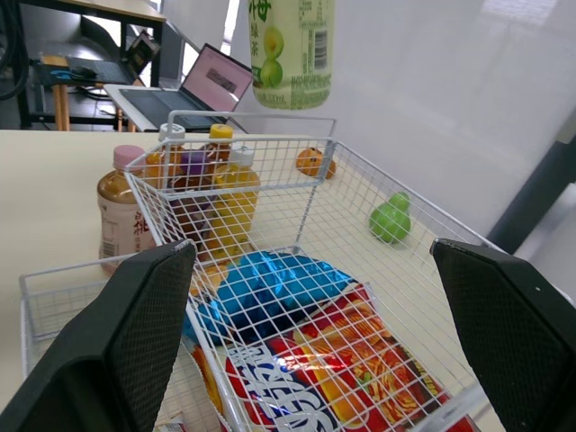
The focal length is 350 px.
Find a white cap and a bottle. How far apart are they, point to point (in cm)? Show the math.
White cap: pixel (240, 153), depth: about 40.4 cm
Bottle: pixel (291, 31), depth: about 23.3 cm
Difference across the image: about 7.6 cm
Depth difference = 40.4 - 23.3 = 17.1 cm
Distance = sqrt(difference across the image^2 + depth difference^2) = sqrt(7.6^2 + 17.1^2) = 18.7 cm
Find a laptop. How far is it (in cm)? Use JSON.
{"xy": [219, 80], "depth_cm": 119.1}
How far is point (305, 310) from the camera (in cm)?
33.2
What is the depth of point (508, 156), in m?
0.689
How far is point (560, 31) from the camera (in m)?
0.594
